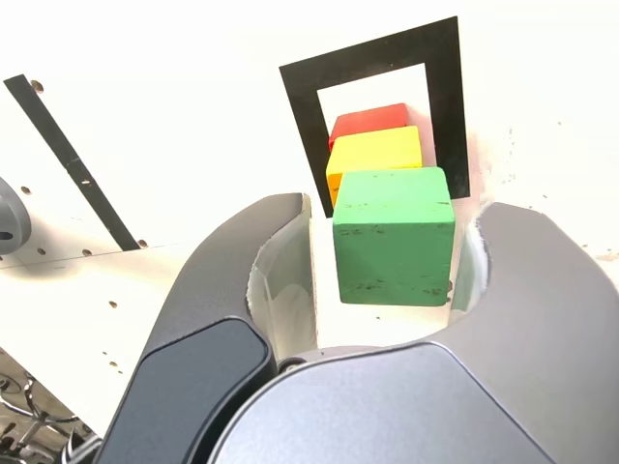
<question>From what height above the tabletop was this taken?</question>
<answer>roughly 22.5 cm</answer>
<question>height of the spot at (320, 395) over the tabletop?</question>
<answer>roughly 19.5 cm</answer>
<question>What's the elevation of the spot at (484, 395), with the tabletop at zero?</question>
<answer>roughly 19.2 cm</answer>
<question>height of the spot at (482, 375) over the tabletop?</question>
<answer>roughly 18.9 cm</answer>
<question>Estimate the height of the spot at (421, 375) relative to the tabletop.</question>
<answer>roughly 19.0 cm</answer>
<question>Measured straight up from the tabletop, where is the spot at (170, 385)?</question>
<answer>roughly 19.5 cm</answer>
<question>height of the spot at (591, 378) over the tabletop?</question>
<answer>roughly 18.6 cm</answer>
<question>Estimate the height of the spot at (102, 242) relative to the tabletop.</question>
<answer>roughly 0.0 cm</answer>
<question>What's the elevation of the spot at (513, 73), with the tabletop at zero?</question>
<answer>roughly 0.0 cm</answer>
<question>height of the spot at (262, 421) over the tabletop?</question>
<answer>roughly 20.0 cm</answer>
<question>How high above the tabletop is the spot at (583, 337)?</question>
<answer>roughly 17.9 cm</answer>
